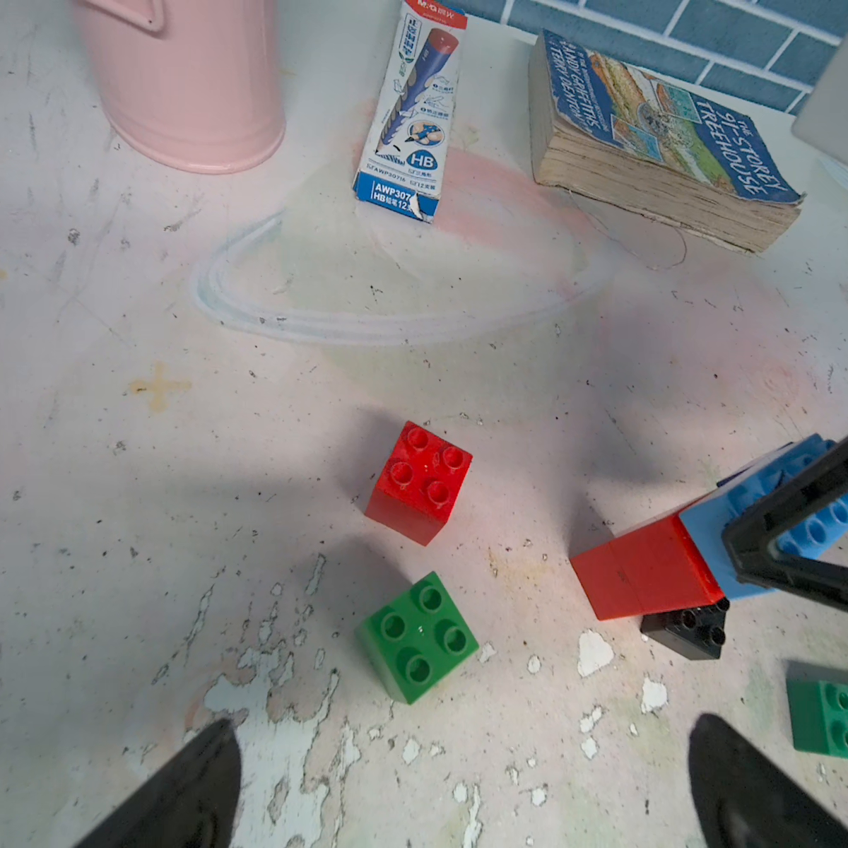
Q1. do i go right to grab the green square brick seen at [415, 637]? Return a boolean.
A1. False

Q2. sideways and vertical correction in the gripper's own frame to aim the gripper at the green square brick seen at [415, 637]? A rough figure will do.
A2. 2cm left, then 4cm down.

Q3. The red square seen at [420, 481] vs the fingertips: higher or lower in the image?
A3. Higher.

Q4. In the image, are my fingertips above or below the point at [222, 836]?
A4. Above.

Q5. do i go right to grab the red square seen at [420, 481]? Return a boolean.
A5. False

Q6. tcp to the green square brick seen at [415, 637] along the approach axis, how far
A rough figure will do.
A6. 6cm.

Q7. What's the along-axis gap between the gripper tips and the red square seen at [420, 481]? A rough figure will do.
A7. 11cm.

